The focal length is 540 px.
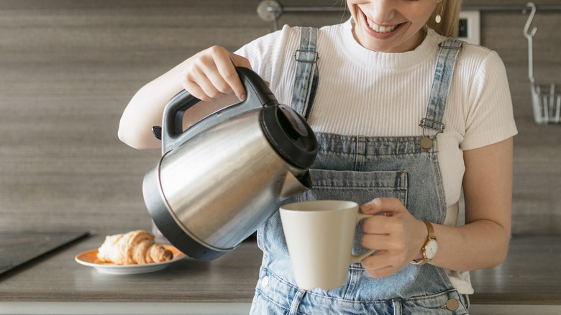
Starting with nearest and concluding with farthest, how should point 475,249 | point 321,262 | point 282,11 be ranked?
1. point 321,262
2. point 475,249
3. point 282,11

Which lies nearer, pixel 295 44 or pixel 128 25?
pixel 295 44

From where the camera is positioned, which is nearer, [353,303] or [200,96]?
[200,96]

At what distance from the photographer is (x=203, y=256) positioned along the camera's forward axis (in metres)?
0.69

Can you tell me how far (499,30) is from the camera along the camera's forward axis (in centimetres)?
155

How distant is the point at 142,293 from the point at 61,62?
0.87 metres

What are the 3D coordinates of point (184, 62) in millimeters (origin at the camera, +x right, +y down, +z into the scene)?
(-139, -137, 786)

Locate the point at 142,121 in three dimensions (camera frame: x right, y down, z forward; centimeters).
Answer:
(-22, -6, 85)

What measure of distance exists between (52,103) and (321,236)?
1317mm

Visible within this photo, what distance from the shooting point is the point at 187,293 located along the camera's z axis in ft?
3.62

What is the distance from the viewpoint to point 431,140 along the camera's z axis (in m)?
0.87

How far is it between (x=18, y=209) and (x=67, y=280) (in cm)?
62

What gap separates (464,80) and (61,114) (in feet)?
4.09

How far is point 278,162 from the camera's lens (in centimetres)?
62

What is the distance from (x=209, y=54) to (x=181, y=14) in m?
0.95

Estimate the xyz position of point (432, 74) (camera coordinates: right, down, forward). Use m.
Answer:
(0.25, -0.14, 0.91)

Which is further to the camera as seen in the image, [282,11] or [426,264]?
[282,11]

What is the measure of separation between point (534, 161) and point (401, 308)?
0.91 metres

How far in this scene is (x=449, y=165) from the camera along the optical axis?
0.88 metres

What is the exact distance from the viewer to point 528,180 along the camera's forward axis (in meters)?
1.56

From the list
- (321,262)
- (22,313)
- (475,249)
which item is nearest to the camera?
(321,262)

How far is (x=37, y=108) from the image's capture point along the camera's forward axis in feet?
5.47

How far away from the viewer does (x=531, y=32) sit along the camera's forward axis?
1.53 meters
